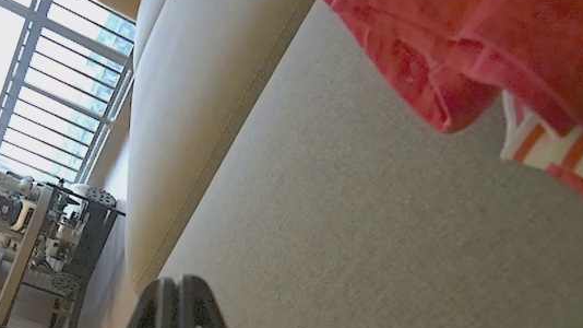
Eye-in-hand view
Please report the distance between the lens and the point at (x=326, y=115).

32.0 centimeters.

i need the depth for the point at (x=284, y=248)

29.2 centimeters.

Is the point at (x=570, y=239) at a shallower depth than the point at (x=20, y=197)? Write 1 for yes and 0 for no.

1

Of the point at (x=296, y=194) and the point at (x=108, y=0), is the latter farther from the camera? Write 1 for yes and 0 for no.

1

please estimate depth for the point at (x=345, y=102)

30.8 centimeters.

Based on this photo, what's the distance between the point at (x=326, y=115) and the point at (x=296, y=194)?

4.8 centimeters.

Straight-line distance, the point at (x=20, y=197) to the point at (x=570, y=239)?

323.4 centimeters.

